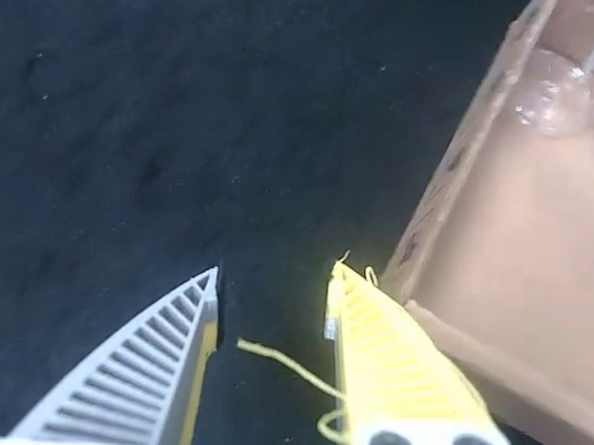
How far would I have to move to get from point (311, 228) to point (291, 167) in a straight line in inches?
1.0
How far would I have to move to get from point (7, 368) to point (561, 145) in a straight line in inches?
8.7
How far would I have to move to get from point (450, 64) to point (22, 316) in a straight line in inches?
7.6
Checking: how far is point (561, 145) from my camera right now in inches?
8.1
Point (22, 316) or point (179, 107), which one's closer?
point (22, 316)
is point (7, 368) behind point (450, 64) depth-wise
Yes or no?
no
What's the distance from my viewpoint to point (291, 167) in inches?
7.7
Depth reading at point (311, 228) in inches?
7.4
